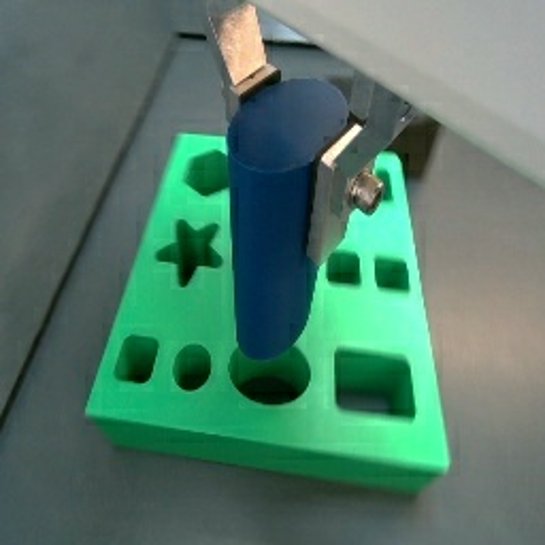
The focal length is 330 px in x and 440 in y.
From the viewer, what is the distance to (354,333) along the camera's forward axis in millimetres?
243

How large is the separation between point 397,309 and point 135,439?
0.671ft

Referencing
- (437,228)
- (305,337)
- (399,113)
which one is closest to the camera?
(399,113)

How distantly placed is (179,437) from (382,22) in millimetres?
210

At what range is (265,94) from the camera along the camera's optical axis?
0.429 ft

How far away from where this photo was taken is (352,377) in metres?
0.259

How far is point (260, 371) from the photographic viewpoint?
10.50 inches

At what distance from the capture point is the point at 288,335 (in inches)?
6.62

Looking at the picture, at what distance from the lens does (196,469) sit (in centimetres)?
24.4

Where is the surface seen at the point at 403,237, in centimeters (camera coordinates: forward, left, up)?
(28.7, -11.9, 2.4)

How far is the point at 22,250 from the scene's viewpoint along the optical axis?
29.0cm

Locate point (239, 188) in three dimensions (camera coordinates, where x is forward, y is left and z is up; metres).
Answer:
(0.120, 0.010, 0.023)

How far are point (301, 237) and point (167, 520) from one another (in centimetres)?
18.8

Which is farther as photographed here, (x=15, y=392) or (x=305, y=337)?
(x=15, y=392)

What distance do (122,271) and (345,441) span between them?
24.1 cm

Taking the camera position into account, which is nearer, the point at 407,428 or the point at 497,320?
the point at 407,428

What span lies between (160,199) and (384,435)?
0.235 m

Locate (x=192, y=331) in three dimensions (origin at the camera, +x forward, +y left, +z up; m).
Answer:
(0.242, 0.053, -0.031)

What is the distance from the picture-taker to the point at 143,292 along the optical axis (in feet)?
0.843

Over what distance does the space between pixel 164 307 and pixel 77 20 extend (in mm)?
274

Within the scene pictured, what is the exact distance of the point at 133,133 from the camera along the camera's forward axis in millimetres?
435

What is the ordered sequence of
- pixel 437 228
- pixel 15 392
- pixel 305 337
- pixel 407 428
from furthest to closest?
pixel 437 228 → pixel 15 392 → pixel 305 337 → pixel 407 428
